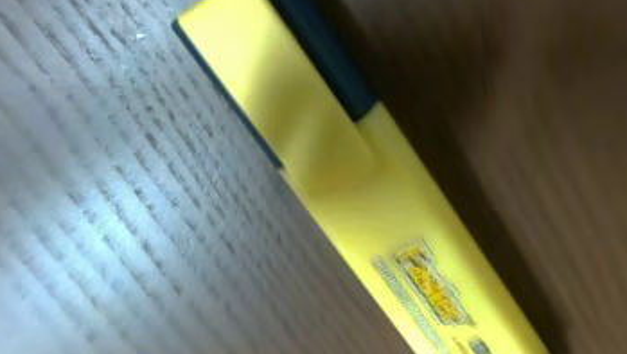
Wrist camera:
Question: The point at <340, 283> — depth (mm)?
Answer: 139 mm

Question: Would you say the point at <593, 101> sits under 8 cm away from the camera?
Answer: no

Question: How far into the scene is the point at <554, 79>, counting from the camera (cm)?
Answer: 11.3 cm

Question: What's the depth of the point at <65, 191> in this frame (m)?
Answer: 0.139 m

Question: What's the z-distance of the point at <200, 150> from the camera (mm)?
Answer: 130 mm

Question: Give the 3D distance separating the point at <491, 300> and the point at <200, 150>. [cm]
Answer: 7.1 cm

